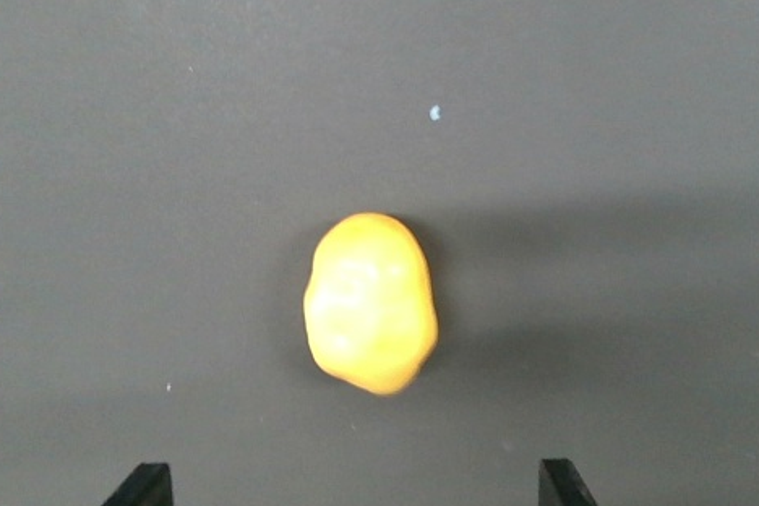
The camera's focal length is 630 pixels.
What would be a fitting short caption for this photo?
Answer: Lumpy yellow object on a grey surface
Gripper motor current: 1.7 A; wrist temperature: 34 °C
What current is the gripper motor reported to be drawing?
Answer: The gripper motor is drawing 1.7 A.
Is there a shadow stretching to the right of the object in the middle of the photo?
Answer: Yes, a soft shadow stretches to the right of it.
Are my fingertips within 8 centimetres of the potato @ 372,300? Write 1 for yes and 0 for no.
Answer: 0
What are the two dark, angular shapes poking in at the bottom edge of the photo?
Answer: They look like the tips of the gripper's fingers.
